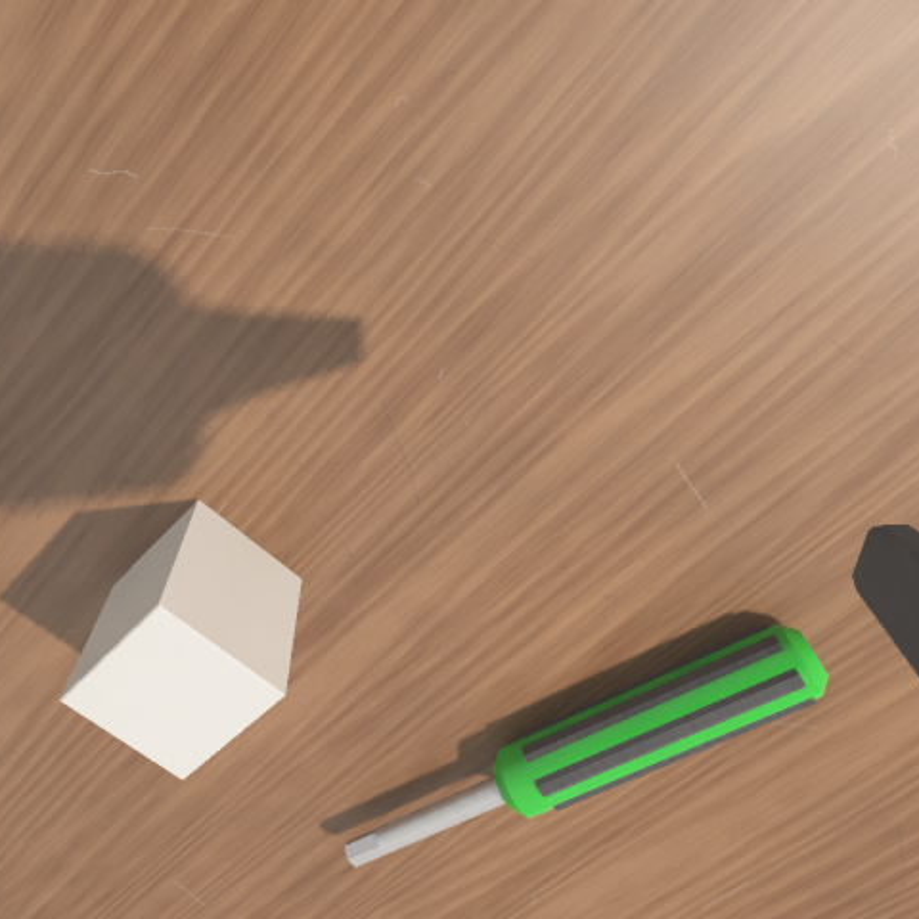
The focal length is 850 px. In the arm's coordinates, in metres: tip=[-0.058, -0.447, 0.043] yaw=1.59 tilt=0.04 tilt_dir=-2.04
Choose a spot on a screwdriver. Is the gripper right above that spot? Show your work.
Screwdriver: pixel (628, 734)
Spot straight below the gripper: (360, 308)
Gap right in the image: about 0.062 m
Gap up in the image: about -0.094 m
Image right, in the arm's axes = (cos(yaw), sin(yaw)) = (cos(1.59), sin(1.59)) = (-0.019, 1.000)
Image up, in the arm's axes = (-sin(yaw), cos(yaw)) = (-1.000, -0.019)
Move = gap right * image right + gap up * image up = 0.062 * (-0.019, 1.000) + (-0.094) * (-1.000, -0.019) = (0.093, 0.064) m
New position = tip + move = (-0.058, -0.447) + (0.093, 0.064) = (0.035, -0.383) m
Length of the move = sqrt(0.093^2 + 0.064^2) = 0.113 m
Lined up (within 0.02 m)? 0.113 >= 0.02, so no
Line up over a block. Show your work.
Block: pixel (188, 644)
Spot straight below the gripper: (360, 308)
Gap right in the image: about -0.030 m
Gap up in the image: about -0.052 m
Image right, in the arm's axes = (cos(yaw), sin(yaw)) = (cos(1.59), sin(1.59)) = (-0.019, 1.000)
Image up, in the arm's axes = (-sin(yaw), cos(yaw)) = (-1.000, -0.019)
Move = gap right * image right + gap up * image up = -0.030 * (-0.019, 1.000) + (-0.052) * (-1.000, -0.019) = (0.053, -0.029) m
New position = tip + move = (-0.058, -0.447) + (0.053, -0.029) = (-0.005, -0.476) m
Length of the move = sqrt(0.053^2 + (-0.029)^2) = 0.060 m
Already lined up (within 0.02 m)? 0.060 >= 0.02, so no
